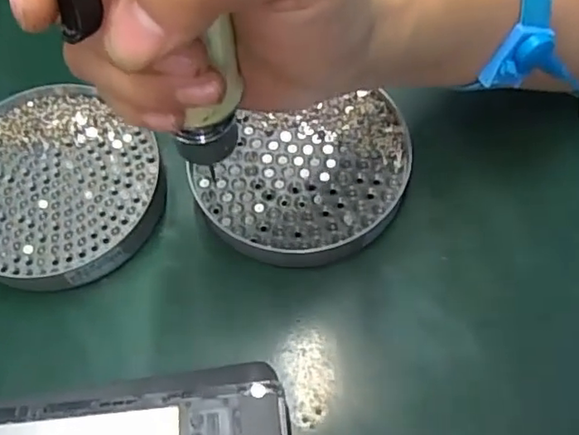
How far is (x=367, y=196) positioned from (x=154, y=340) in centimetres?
12.9

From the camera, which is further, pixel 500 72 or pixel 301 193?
pixel 301 193

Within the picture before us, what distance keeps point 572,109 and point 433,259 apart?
10.9cm

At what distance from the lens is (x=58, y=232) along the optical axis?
301 millimetres

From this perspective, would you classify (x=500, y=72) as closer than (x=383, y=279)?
Yes

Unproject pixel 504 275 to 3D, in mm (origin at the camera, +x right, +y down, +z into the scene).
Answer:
(106, 29, 292)

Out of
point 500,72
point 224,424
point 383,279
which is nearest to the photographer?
point 224,424

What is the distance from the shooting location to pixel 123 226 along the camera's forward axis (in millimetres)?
303

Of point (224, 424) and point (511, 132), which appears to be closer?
point (224, 424)

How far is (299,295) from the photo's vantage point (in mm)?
292

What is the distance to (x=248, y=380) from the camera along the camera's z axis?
254 mm

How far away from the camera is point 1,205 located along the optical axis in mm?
309

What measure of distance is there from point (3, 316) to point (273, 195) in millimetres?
149

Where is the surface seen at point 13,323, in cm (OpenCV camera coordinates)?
(-13.8, 5.3, 29.1)

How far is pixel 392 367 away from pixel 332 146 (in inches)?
4.67

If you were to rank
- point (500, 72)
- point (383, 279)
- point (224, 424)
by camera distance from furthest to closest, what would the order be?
1. point (383, 279)
2. point (500, 72)
3. point (224, 424)

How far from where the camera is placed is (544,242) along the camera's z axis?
0.978 ft

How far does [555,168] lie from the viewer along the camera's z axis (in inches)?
12.22

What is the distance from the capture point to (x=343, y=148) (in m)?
0.316

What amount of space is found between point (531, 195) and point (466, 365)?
96 millimetres

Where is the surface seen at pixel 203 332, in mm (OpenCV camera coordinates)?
(-42, 57, 287)

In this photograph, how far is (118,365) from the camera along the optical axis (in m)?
0.279

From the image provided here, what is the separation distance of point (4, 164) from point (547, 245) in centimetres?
28.8
